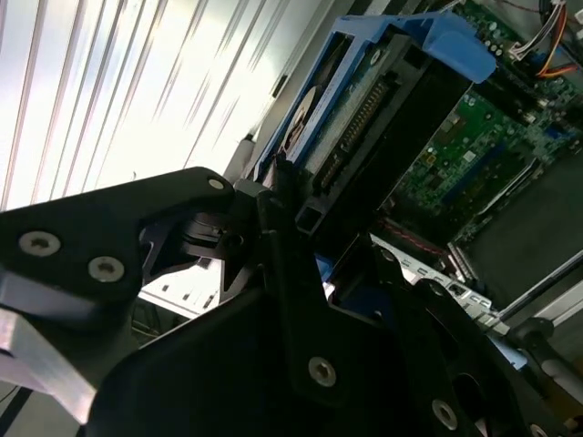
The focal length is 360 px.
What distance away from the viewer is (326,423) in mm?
63

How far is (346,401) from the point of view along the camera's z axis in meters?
0.065

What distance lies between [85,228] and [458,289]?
1.304 ft

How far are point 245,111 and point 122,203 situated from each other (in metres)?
0.409

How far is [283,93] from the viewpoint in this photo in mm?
458

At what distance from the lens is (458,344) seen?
0.335ft

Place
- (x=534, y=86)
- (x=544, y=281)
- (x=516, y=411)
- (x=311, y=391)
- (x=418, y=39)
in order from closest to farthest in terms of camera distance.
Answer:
(x=311, y=391), (x=516, y=411), (x=418, y=39), (x=544, y=281), (x=534, y=86)

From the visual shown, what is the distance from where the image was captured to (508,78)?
16.39 inches

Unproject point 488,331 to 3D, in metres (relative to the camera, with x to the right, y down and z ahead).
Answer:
(0.376, 0.220, 0.676)

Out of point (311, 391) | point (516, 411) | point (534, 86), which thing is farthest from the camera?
point (534, 86)

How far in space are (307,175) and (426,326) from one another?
73 millimetres

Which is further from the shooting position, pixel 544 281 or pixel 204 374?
pixel 544 281

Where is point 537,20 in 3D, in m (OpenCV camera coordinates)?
(0.274, -0.216, 0.395)

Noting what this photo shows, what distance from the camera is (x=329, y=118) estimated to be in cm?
14.9

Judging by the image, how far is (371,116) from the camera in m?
0.120

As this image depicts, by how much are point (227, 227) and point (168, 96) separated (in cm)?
41.0

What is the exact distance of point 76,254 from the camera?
6.9 centimetres

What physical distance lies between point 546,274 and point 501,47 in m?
0.258

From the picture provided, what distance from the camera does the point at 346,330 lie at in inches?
3.40

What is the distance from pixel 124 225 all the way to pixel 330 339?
5.2cm

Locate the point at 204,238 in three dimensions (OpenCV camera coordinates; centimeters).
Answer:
(-2.6, 0.7, 11.1)

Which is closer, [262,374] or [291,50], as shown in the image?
[262,374]

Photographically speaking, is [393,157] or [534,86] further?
[534,86]
